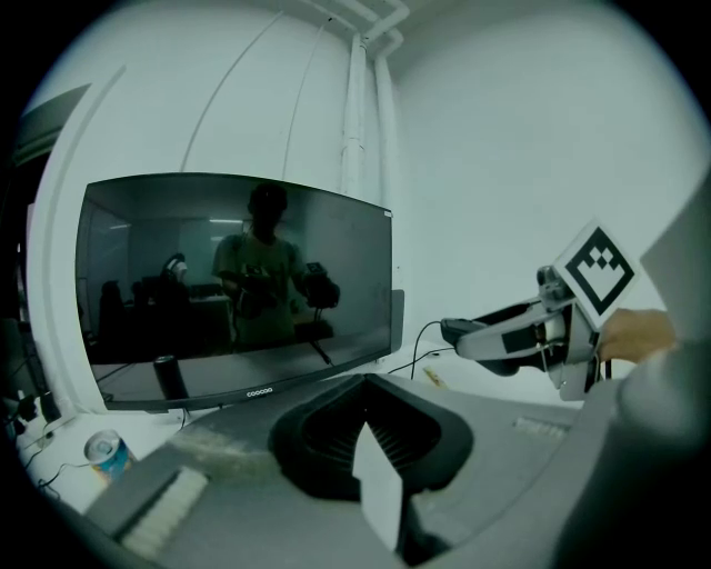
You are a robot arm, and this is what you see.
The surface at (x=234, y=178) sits 196 mm from the camera.
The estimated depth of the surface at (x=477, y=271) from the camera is 584 mm.
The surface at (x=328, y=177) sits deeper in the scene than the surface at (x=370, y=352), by 163 mm.
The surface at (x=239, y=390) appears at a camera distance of 214 mm.
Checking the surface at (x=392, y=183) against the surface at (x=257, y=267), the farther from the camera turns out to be the surface at (x=392, y=183).
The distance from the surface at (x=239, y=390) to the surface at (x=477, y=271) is 793 mm.
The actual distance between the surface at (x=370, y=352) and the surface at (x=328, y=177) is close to 592 mm.
